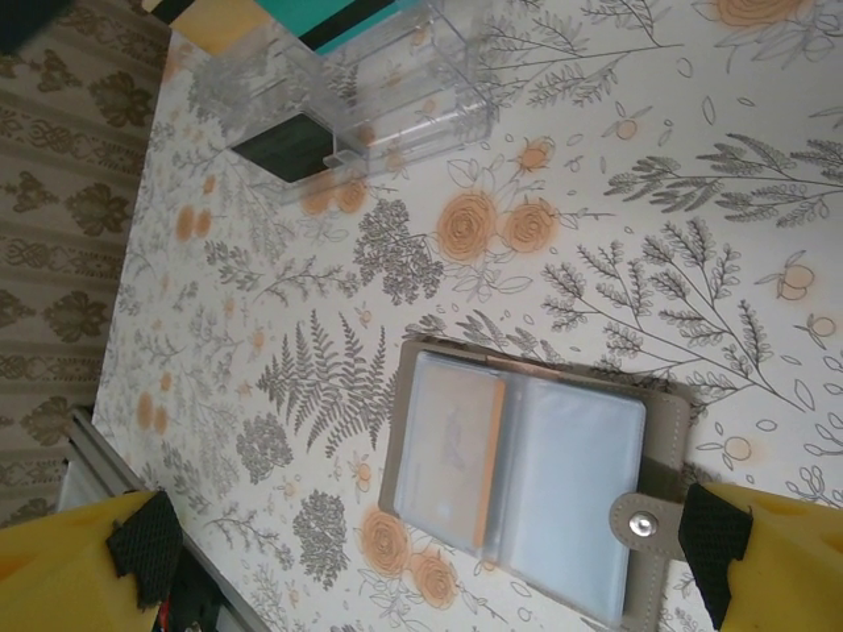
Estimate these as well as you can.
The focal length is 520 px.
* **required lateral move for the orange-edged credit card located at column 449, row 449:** right
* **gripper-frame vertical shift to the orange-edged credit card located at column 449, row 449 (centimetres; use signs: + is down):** 10.9
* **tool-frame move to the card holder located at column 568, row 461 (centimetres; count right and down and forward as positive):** [6.3, 8.4, 11.0]
